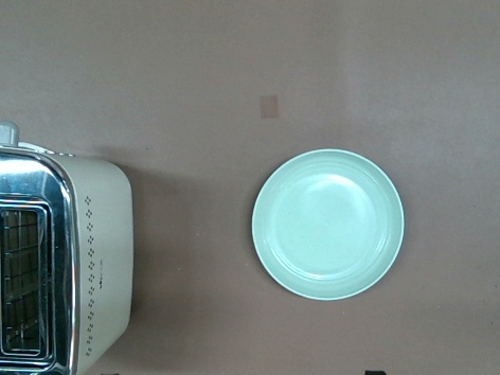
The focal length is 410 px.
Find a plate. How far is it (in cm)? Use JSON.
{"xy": [327, 219], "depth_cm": 55.2}
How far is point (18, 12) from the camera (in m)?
0.526
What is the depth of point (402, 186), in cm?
55.5
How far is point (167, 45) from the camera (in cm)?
53.2
